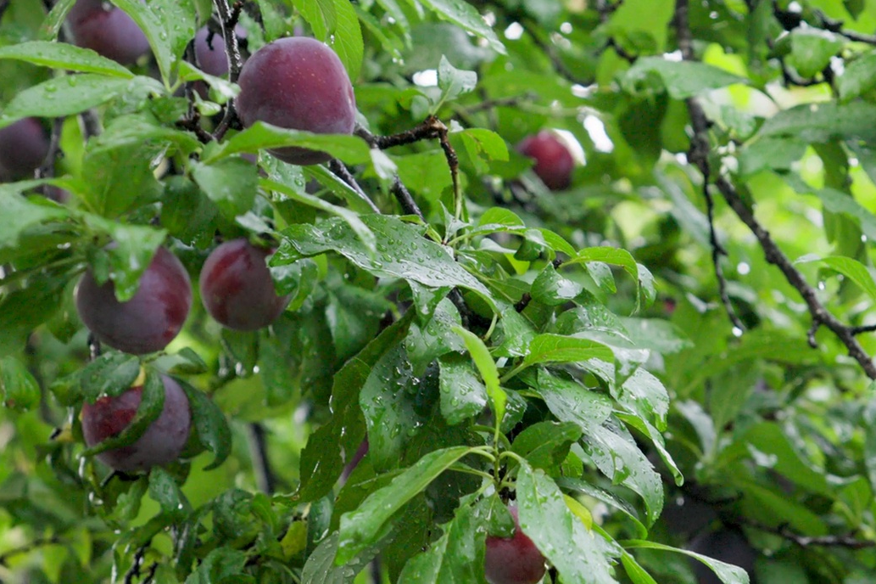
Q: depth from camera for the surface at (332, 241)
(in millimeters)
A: 505
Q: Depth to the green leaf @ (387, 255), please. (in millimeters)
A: 502
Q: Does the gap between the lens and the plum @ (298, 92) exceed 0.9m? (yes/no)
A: no
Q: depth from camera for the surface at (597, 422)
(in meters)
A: 0.498
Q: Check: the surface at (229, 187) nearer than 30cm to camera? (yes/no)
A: no
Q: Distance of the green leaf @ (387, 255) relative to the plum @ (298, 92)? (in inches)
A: 2.6
